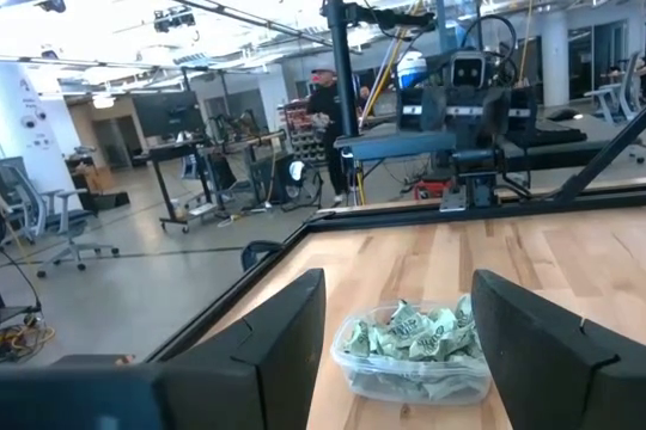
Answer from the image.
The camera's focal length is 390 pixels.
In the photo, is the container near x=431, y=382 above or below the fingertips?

below

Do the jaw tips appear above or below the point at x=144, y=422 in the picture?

above

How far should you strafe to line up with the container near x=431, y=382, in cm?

3.9 centimetres right

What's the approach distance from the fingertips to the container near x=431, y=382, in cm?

13.1 centimetres

